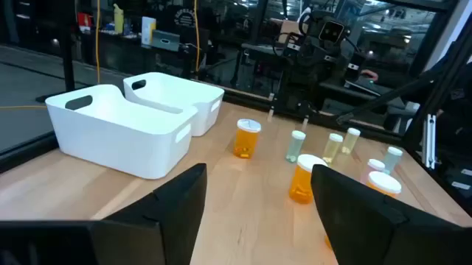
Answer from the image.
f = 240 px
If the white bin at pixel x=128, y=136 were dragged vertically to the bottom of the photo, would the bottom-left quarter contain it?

yes

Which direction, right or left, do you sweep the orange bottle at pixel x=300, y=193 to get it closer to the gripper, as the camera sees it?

left

